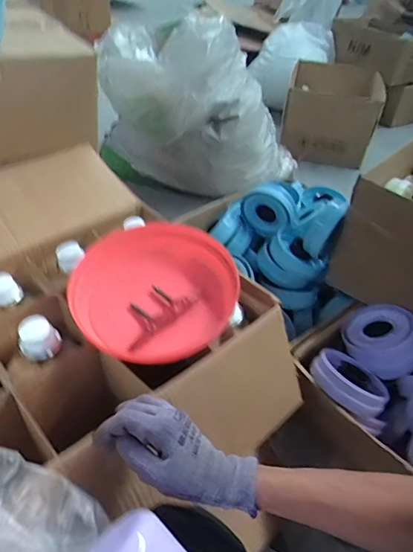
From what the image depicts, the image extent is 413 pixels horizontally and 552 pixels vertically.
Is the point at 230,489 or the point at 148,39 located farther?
the point at 148,39

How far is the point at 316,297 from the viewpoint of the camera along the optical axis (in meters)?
0.989

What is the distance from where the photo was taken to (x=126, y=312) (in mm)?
597

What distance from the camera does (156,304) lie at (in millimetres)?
608

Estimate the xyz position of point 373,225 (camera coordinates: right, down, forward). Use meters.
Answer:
(0.308, -0.093, 0.790)

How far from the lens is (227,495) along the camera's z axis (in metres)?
0.393

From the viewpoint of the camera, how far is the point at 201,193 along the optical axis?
1.825 m

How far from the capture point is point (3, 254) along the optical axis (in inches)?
26.74

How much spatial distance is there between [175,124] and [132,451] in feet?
4.358

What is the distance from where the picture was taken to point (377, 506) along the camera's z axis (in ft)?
1.285

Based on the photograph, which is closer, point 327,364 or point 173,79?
point 327,364

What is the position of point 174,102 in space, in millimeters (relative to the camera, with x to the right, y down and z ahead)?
(-107, -586, 1443)

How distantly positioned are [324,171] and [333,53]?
0.748 m

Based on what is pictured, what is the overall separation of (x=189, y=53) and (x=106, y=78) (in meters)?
0.317

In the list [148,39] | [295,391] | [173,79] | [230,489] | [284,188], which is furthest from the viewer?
[148,39]

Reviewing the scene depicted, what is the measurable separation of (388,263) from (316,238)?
0.155 meters

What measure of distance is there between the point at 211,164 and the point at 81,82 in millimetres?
918

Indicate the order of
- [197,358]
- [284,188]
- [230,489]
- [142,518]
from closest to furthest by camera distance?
[142,518], [230,489], [197,358], [284,188]

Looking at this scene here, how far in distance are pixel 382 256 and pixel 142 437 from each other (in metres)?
0.608

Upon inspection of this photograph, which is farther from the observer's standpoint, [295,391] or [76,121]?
[76,121]

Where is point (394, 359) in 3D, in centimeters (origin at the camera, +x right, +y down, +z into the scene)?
(34.8, 15.4, 78.8)

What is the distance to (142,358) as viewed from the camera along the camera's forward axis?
1.744 ft

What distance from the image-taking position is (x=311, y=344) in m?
0.796
